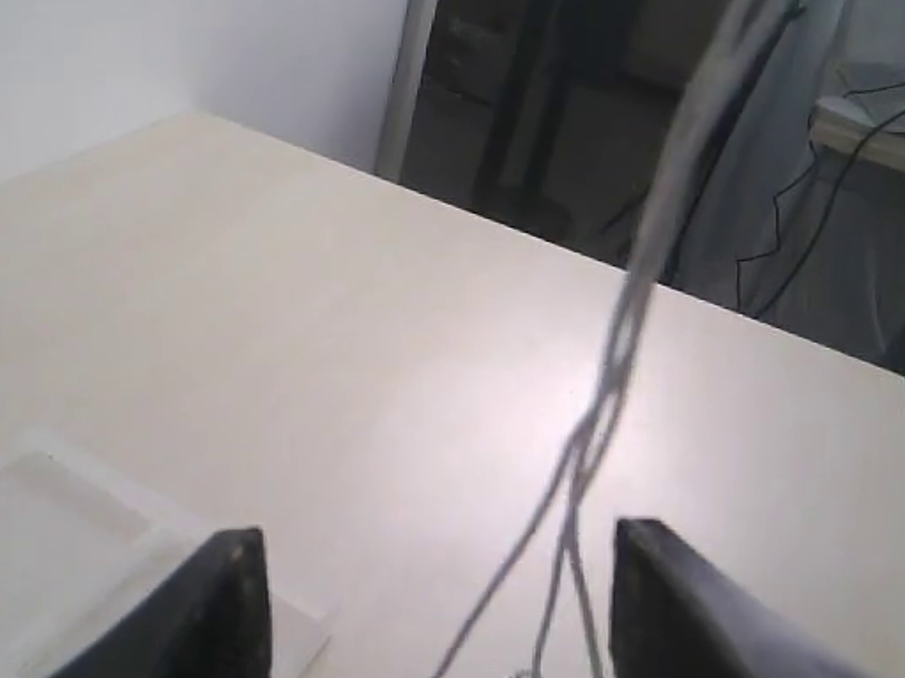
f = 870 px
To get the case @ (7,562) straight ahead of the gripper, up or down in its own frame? down
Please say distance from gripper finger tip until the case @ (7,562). 12.7 inches
